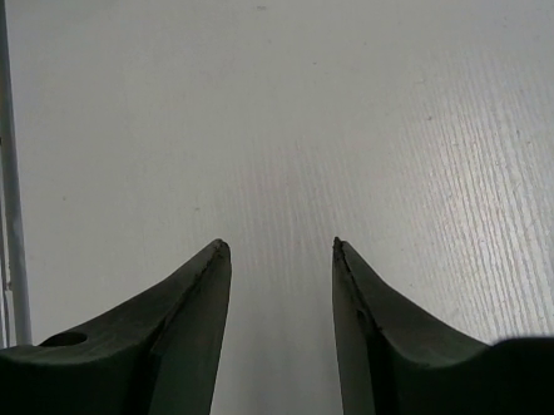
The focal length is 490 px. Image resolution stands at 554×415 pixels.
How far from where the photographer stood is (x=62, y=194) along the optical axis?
35.7 cm

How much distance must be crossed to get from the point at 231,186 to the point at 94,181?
103mm

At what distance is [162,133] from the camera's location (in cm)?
34.2

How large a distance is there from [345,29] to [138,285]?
0.711ft

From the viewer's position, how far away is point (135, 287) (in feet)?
1.086

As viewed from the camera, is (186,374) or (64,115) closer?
(186,374)

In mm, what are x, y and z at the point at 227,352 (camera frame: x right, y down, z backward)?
(-30, 90, -308)

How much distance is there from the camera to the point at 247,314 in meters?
0.308

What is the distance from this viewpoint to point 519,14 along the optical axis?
28.9cm

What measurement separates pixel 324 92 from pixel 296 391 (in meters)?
0.186

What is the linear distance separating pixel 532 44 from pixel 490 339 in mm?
176

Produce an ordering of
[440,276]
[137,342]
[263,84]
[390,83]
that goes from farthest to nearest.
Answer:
[263,84], [390,83], [440,276], [137,342]

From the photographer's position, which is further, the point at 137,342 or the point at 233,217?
the point at 233,217

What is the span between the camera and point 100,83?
0.362 meters

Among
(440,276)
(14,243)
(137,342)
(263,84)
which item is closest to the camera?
(137,342)

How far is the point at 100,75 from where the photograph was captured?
14.28 inches

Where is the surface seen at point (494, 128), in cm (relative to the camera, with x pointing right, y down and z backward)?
(12.9, -4.7, -28.4)

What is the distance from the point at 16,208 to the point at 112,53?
0.438ft

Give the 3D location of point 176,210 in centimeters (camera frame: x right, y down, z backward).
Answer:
(-6.7, 0.2, -33.1)

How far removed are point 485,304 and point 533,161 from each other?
87 millimetres

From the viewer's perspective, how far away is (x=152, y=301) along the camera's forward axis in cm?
9.7

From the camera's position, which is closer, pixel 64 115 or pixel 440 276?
pixel 440 276

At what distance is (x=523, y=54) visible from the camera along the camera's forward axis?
28.5cm
